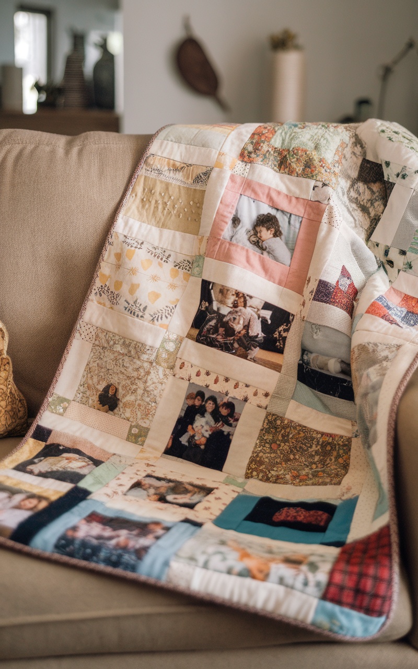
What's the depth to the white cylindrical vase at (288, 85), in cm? ~322.7 cm
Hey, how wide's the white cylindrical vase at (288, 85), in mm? ~132 mm
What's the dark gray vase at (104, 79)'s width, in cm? ~9.0 cm
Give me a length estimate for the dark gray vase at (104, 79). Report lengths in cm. ~30.8 cm
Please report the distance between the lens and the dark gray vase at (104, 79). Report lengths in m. ~3.694 m
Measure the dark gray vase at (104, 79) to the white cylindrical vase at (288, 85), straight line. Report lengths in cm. ~90.2 cm
